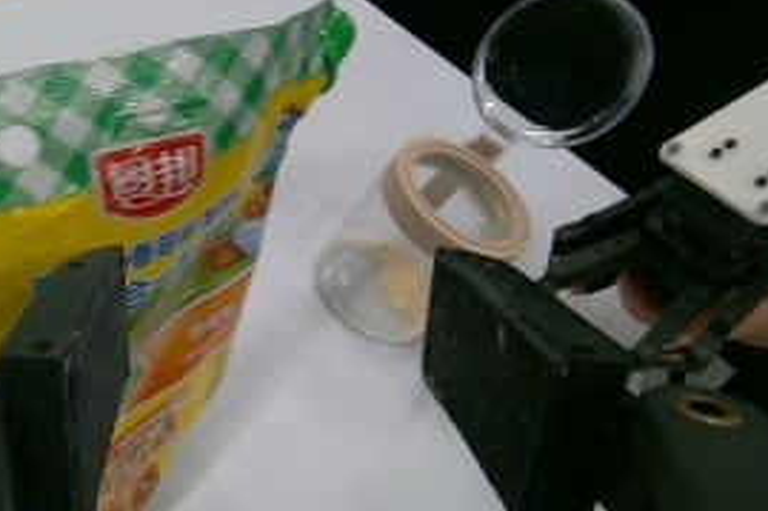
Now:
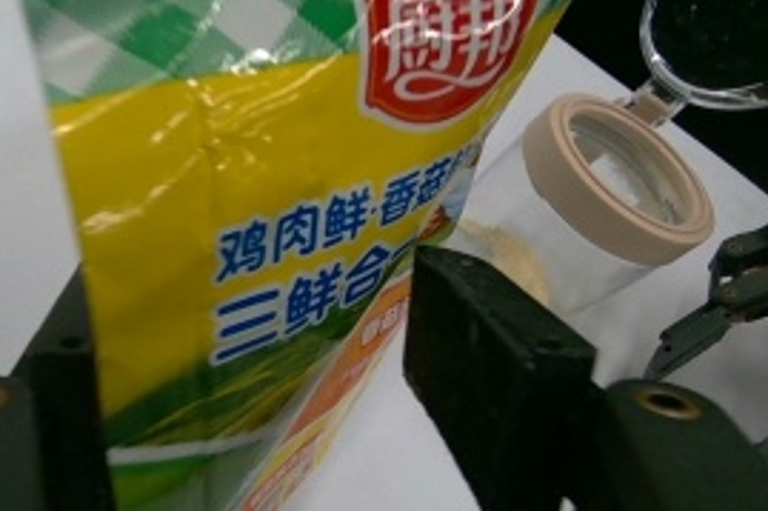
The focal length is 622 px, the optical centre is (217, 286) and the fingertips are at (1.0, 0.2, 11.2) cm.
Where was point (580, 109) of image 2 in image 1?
[428, 152]
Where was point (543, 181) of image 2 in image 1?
[395, 213]
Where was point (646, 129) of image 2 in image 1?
[484, 165]
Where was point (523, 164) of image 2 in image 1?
[383, 201]
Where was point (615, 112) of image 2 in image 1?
[458, 152]
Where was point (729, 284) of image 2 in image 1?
[558, 262]
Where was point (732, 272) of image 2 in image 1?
[560, 253]
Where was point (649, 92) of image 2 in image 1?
[489, 133]
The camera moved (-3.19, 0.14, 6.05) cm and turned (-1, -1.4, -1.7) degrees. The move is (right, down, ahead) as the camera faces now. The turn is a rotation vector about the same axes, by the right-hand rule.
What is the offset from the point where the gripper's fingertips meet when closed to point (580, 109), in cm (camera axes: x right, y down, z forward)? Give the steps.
In image 1: (428, 152)
Lens distortion: small
Corrected for the turn = (428, 152) rotated by (1, 1.4, 1.7) degrees = (450, 146)
Shift in x = 450 − 580 = -130 px
Pixels from centre = 450 − 217 = 233 px
Depth = (focal length × move right − pixels from centre × move ahead) ÷ shift = (622 × (-3.19) − 233 × 6.05) ÷ (-130) = (-1984.18 − 1409.65) ÷ (-130) = -3393.83 ÷ (-130) = 26.1 cm
Right of the camera ≈ 15.4 cm
Down from the camera ≈ -7.5 cm
From the fingertips = (right, down, depth) − fingertips = (15.4, -7.5, 26.1) − (1.0, 0.2, 11.2) = (14.4, -7.7, 14.9) cm
Between the fingers? no
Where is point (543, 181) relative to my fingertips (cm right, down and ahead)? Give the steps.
In image 1: (395, 213)
Lens distortion: small
Corrected for the turn = (395, 213) rotated by (1, 1.4, 1.7) degrees = (414, 207)
Shift in x = 414 − 543 = -129 px
Pixels from centre = 414 − 217 = 197 px
Depth = (focal length × move right − pixels from centre × move ahead) ÷ shift = (622 × (-3.19) − 197 × 6.05) ÷ (-129) = (-1984.18 − 1191.85) ÷ (-129) = -3176.03 ÷ (-129) = 24.6 cm
Right of the camera = (x − centre x) × depth ÷ focal length = (543 − 217) × 24.6 ÷ 622 = 12.9 cm
Down from the camera = (y − centre y) × depth ÷ focal length = (181 − 286) × 24.6 ÷ 622 = -4.2 cm
From the fingertips = (right, down, depth) − fingertips = (12.9, -4.2, 24.6) − (1.0, 0.2, 11.2) = (11.9, -4.4, 13.4) cm
Between the fingers? no
